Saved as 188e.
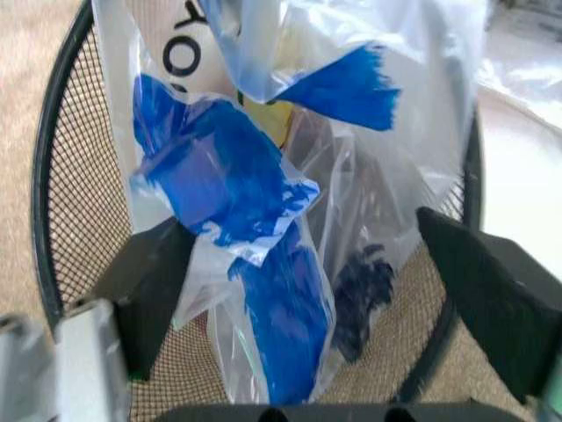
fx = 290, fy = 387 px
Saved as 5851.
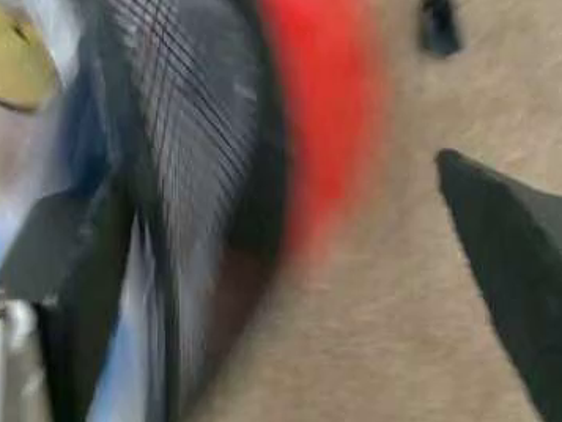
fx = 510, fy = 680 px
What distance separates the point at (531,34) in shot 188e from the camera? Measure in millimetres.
296

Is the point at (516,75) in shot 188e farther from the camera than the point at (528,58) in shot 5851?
No

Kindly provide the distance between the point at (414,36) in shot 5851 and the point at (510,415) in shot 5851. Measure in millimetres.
246

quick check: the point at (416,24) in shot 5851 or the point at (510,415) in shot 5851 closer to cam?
point at (510,415) in shot 5851

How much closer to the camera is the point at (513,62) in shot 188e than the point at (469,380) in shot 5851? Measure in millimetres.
89

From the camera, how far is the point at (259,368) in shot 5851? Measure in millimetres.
449

